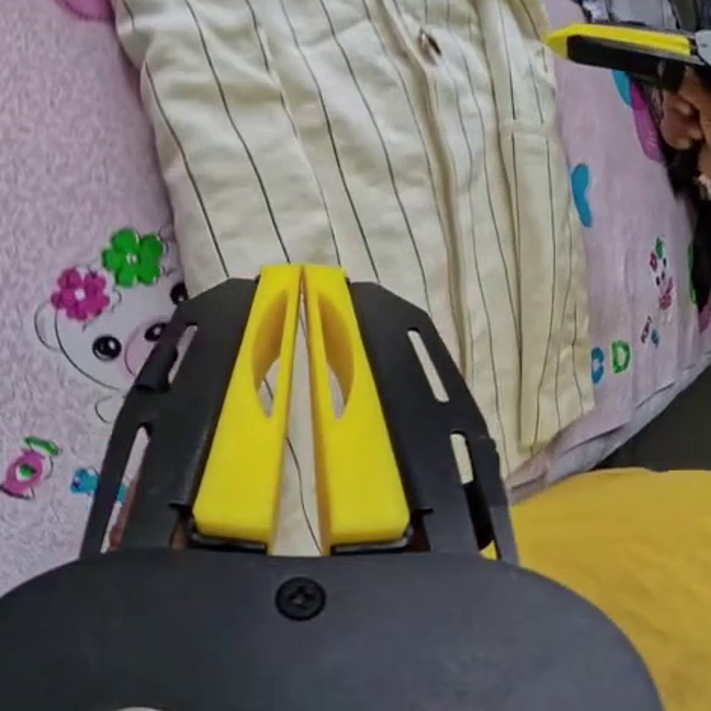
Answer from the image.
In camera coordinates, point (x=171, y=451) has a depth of seventy-two millimetres.
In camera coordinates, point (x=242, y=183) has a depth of one hundred eighty-three millimetres.
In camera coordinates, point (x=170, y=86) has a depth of one hundred fifty-five millimetres.
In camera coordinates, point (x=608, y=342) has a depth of four hundred fifty-four millimetres.
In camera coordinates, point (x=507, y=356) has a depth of three hundred thirty-four millimetres.
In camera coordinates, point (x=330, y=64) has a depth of two hundred sixteen millimetres.
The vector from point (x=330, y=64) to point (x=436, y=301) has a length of one hundred sixty-three millimetres.
